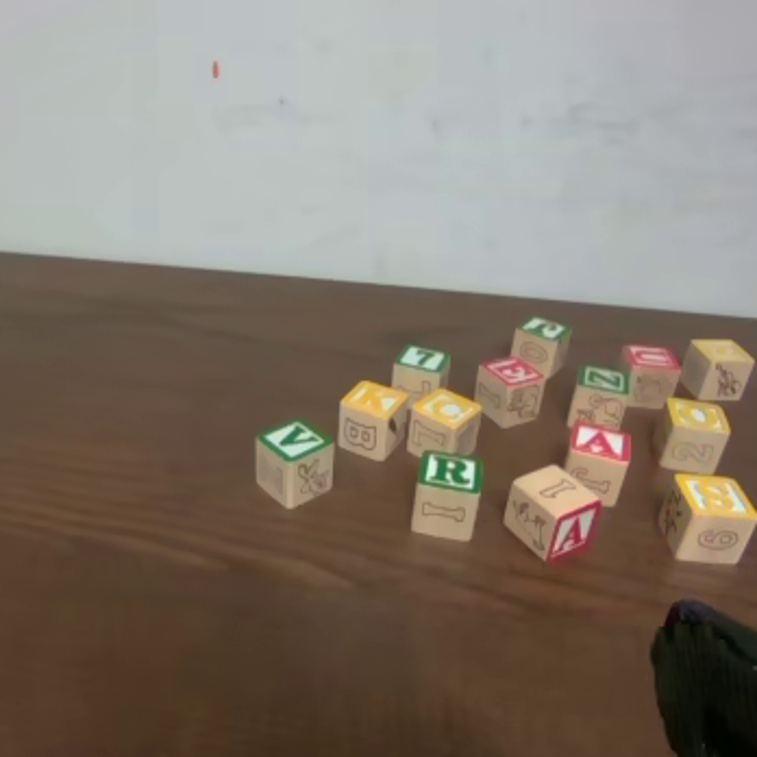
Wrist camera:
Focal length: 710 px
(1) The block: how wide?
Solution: Looks like 1.8 inches.
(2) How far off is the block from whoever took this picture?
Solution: That's 12.6 inches.
